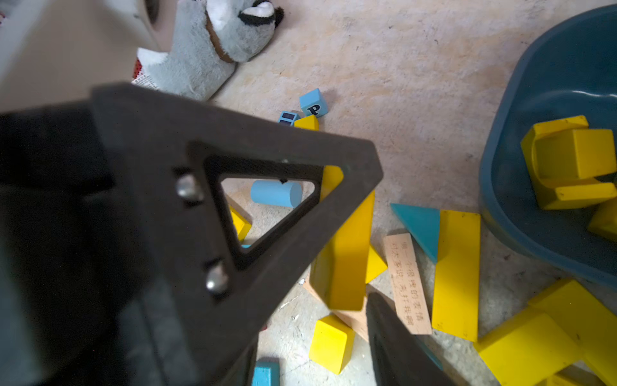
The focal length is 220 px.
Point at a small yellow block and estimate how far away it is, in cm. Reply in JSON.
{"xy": [457, 268], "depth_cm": 17.4}
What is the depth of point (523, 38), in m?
0.22
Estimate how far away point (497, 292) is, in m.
0.17
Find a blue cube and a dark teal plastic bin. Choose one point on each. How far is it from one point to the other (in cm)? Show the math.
Blue cube: at (313, 105), depth ~ 27.8 cm
Dark teal plastic bin: at (562, 83), depth ~ 17.9 cm
Gap across the image ~ 20.6 cm
Depth gap = 27.8 - 17.9 = 9.9 cm
Total distance = sqrt(gap across the image**2 + depth gap**2) = sqrt(20.6**2 + 9.9**2) = 22.9 cm
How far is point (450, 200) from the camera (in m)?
0.20
